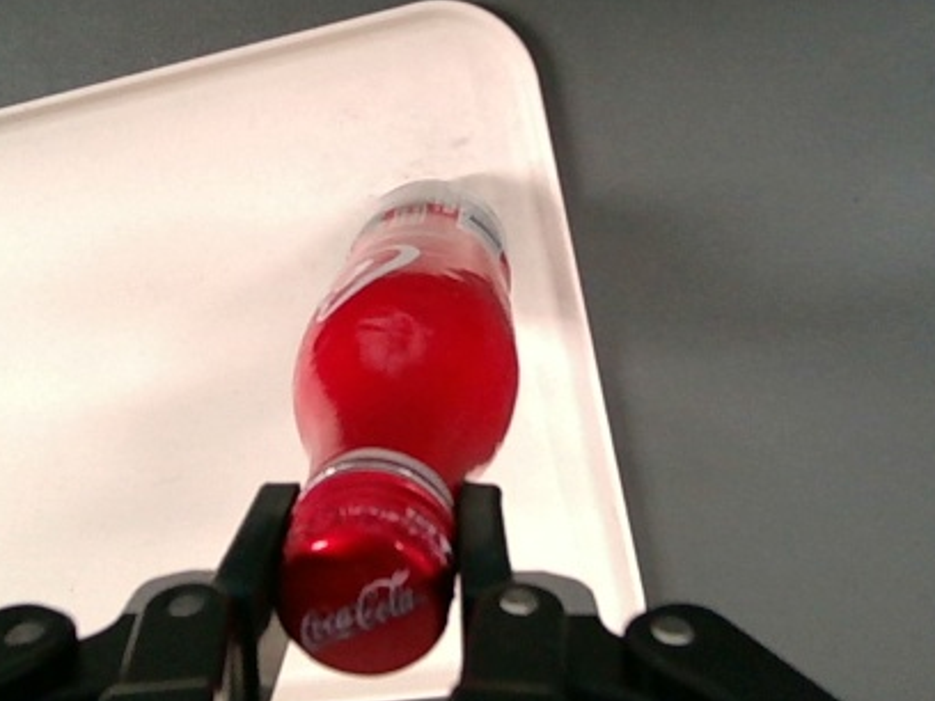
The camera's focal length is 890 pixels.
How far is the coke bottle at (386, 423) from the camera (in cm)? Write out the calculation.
Real size ≈ 4.3 cm
Edges: (294, 394), (491, 457)
Size in pixels = √((491 - 294)² + (457 - 394)²) = 207 px
Depth = focal length × real size / size in pixels = 890 × 4.3 / 207 = 18.5 cm
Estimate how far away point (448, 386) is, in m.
0.177
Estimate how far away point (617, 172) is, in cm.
31.3
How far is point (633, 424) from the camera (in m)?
0.331
